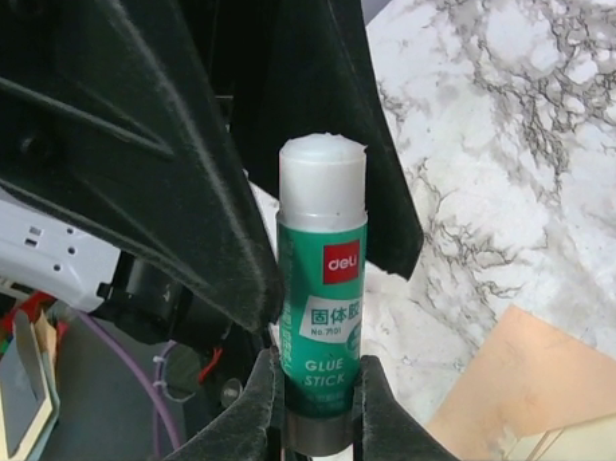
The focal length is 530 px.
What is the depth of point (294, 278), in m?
0.112
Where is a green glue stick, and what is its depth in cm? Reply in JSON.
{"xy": [324, 166], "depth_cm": 10.2}
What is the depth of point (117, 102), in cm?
10.3
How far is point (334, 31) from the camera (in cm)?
12.3
